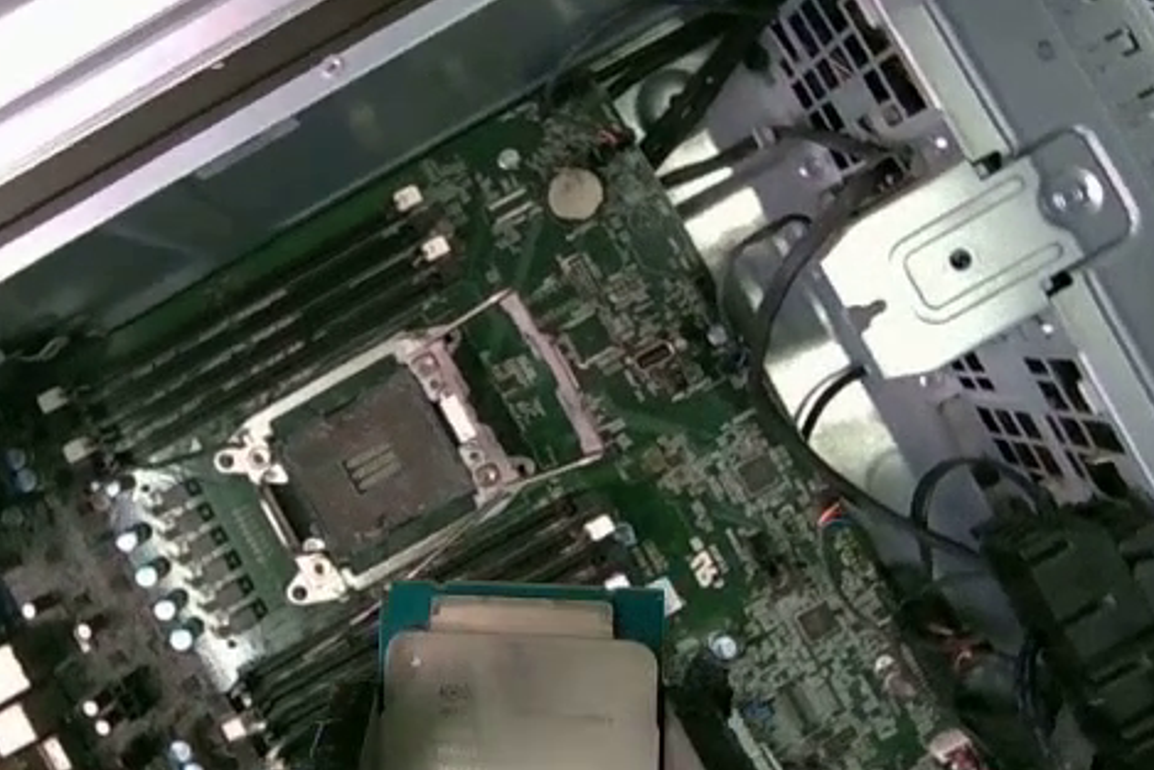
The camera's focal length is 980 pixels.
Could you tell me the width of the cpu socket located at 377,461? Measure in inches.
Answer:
3.0 in
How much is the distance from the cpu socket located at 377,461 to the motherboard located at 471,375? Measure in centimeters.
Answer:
4.7 cm
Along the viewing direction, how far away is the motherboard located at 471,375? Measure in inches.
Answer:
14.4 in
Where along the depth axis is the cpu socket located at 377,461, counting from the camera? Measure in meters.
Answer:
0.362 m
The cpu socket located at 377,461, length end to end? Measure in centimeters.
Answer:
12.3 cm
